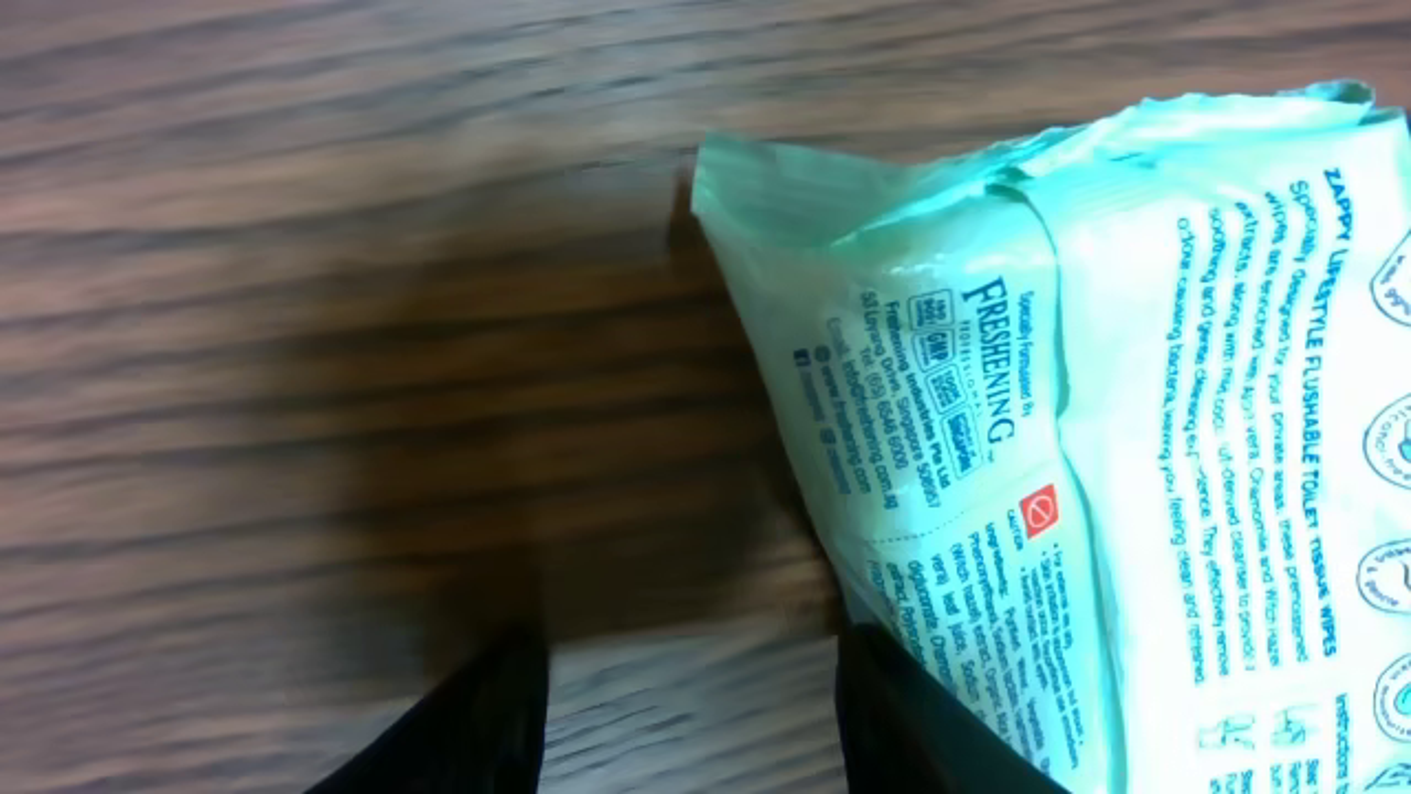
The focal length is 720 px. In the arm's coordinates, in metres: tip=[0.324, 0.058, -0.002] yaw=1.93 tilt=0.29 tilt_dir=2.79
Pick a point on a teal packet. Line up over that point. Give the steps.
Teal packet: at (1074, 318)
Going straight down, the gripper lands at: (690, 636)
Error right in the picture: about 0.046 m
Error up in the picture: about 0.045 m
Picture right, in the arm's axes = (cos(yaw), sin(yaw)) = (cos(1.93), sin(1.93)) = (-0.352, 0.936)
Picture up, in the arm's axes = (-sin(yaw), cos(yaw)) = (-0.936, -0.352)
Move = error right * picture right + error up * picture up = 0.046 * (-0.352, 0.936) + 0.045 * (-0.936, -0.352) = (-0.058, 0.027) m
Goal = tip + move = (0.324, 0.058) + (-0.058, 0.027) = (0.266, 0.085) m
Distance to move = sqrt((-0.058)^2 + 0.027^2) = 0.064 m
Already lined up (within 0.02 m)? 0.064 >= 0.02, so no
